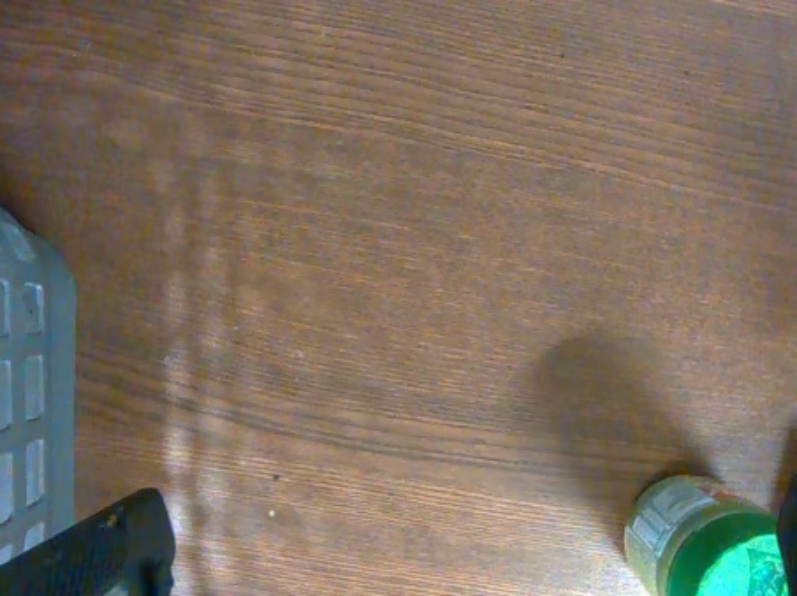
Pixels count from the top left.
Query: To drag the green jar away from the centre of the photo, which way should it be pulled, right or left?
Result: right
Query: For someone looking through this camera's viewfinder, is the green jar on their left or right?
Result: right
